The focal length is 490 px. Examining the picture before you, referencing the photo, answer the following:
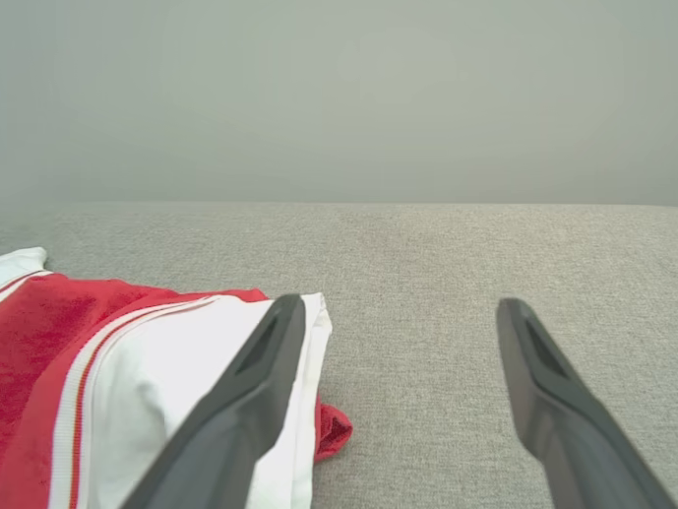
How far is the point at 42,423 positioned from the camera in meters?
0.19

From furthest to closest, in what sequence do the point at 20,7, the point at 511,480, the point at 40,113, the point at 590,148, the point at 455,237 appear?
the point at 40,113, the point at 20,7, the point at 590,148, the point at 455,237, the point at 511,480

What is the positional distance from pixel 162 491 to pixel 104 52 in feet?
2.37

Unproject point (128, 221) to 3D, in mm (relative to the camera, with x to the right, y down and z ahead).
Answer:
(-188, -30, 451)

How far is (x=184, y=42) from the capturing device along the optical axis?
2.065 feet

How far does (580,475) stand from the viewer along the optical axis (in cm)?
6.5

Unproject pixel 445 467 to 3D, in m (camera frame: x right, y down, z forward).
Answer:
(0.048, 0.096, 0.211)

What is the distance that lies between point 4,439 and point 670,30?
0.66 meters

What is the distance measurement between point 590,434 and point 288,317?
59 millimetres

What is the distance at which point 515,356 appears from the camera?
0.09m

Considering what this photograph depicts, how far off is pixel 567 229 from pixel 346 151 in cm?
33.9

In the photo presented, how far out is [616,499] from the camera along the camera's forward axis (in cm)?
6.0

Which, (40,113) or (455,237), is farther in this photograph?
(40,113)

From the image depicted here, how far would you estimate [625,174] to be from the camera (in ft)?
1.92

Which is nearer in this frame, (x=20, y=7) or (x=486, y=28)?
(x=486, y=28)

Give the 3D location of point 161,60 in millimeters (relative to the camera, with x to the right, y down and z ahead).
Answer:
(-228, -251, 650)

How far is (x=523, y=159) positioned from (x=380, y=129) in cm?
18.9

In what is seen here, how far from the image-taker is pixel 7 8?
65.8 centimetres

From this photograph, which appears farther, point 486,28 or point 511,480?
point 486,28

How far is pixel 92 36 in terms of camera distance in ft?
2.14

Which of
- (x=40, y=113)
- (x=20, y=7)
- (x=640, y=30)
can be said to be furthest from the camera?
(x=40, y=113)

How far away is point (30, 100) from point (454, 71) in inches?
23.65

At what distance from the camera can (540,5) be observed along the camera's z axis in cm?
51.2
